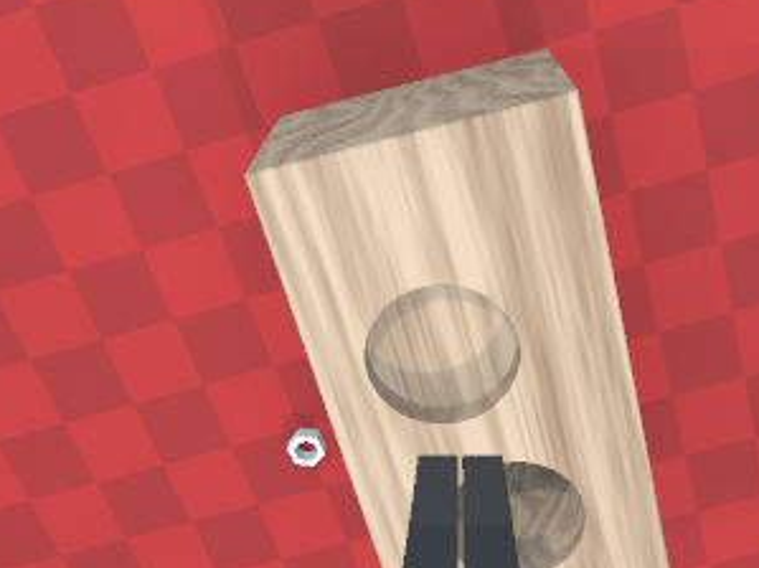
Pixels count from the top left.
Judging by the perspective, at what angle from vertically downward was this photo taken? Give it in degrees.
22
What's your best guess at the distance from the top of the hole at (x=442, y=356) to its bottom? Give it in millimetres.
8
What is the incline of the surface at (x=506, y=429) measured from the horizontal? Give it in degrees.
0
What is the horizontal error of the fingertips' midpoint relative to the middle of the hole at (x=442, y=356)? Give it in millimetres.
14
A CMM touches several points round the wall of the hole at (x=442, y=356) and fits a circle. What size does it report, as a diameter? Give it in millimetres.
35
